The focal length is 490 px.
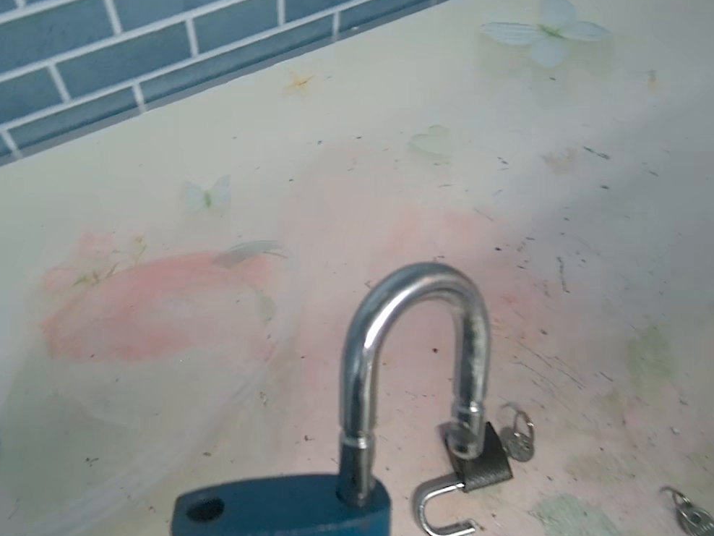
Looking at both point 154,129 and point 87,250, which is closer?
point 87,250

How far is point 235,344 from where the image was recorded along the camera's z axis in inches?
12.70

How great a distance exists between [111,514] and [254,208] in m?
0.226

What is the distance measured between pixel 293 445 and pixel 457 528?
0.334ft

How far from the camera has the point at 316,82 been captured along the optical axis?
18.37 inches

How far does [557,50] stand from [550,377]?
32.0cm

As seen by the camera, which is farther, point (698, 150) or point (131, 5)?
point (698, 150)

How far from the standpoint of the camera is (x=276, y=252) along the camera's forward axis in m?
0.365

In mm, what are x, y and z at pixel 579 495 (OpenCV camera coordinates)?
(125, 123, 296)

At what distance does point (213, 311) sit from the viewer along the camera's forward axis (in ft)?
1.097

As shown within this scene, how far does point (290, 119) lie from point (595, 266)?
26.7cm

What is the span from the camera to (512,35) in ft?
1.710

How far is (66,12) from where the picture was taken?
371 mm

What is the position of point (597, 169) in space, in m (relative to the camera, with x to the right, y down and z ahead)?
(0.188, -0.071, 0.433)

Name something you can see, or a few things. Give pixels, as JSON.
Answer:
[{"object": "black padlock", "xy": [483, 465]}]

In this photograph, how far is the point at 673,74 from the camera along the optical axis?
502mm

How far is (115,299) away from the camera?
33.2 centimetres

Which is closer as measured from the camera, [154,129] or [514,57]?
[154,129]
